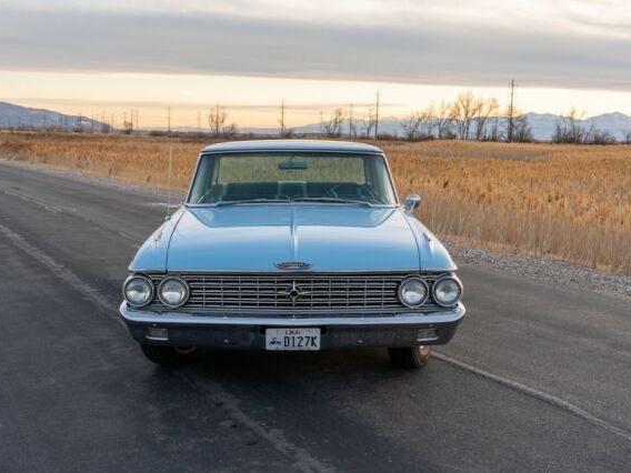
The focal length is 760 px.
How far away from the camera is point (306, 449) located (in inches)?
157

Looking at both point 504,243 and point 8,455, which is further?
point 504,243

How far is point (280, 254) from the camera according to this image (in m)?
4.63

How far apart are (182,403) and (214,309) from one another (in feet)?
2.03

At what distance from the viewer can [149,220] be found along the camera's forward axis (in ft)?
47.3

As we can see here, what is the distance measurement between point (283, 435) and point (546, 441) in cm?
144

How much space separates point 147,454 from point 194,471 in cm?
34

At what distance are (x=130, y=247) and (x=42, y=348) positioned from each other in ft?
16.9

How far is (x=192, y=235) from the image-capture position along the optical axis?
506 centimetres

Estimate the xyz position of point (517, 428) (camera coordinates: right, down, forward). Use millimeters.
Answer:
(1159, 1101, 4363)

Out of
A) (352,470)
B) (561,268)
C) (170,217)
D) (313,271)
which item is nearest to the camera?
(352,470)

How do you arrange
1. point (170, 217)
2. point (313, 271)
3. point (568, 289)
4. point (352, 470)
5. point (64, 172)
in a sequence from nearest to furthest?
point (352, 470) < point (313, 271) < point (170, 217) < point (568, 289) < point (64, 172)

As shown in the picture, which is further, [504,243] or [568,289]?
[504,243]

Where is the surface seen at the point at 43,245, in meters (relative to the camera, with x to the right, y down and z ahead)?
(-3.97, 0.14, 10.99)

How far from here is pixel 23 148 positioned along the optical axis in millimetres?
52117

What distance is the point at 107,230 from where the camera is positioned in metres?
12.8

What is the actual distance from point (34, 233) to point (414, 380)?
8.94 metres

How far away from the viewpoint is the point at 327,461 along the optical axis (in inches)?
151

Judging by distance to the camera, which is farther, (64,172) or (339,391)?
(64,172)

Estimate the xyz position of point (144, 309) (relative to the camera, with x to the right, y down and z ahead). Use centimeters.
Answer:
(-107, 46, 471)

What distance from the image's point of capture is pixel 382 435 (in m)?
4.18

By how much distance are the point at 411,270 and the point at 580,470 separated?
1474 millimetres

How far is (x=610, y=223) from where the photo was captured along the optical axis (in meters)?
12.8
